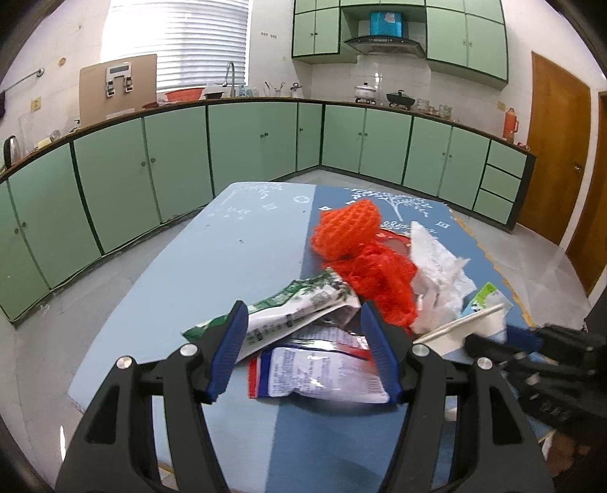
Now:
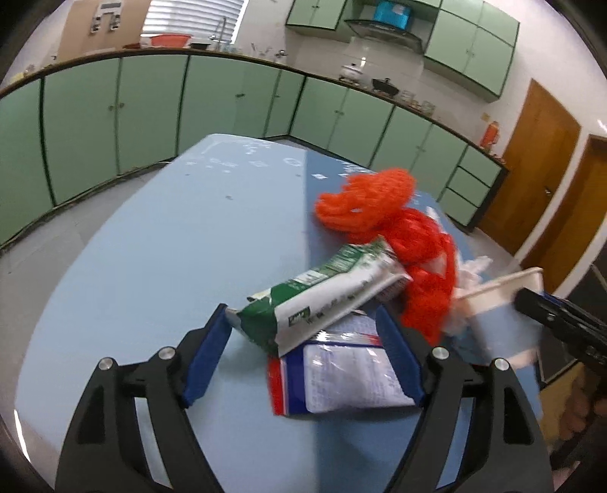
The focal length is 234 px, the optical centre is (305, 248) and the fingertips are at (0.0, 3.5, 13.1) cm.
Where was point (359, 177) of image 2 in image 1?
[329, 212]
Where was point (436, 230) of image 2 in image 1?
[391, 255]
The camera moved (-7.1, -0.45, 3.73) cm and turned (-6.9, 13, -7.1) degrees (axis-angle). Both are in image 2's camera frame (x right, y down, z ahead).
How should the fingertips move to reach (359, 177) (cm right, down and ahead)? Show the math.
Same point in image 1: (329, 212)
Lens distortion: small
With the camera's turn undone = (329, 212) rotated by (6.9, -13, 7.1) degrees = (282, 182)
Parallax in x = 282 - 359 = -77 px
Pixels from centre = 282 - 305 = -23 px
Depth = (focal length * move right - pixels from centre * move ahead) / parallax = (234 * (-7.1) - (-23) * 3.73) / (-77) = (-1661.4 - (-85.79)) / (-77) = -1575.61 / (-77) = 20.5 cm
Right of the camera: about 5.0 cm
Down from the camera: about -6.6 cm
Offset = (right, down, depth) - fingertips = (5.0, -6.6, 20.5) - (0.0, 3.5, 13.1) = (5.0, -10.1, 7.4) cm
Between the fingers? no
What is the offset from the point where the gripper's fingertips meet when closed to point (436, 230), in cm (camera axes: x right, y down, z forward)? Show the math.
Same point in image 1: (391, 255)
Lens distortion: too large to triangulate
Estimated depth: about 17.8 cm
Right of the camera: about 11.3 cm
Down from the camera: about -1.6 cm
Offset = (right, down, depth) - fingertips = (11.3, -1.6, 17.8) - (0.0, 3.5, 13.1) = (11.3, -5.1, 4.7) cm
Between the fingers? no
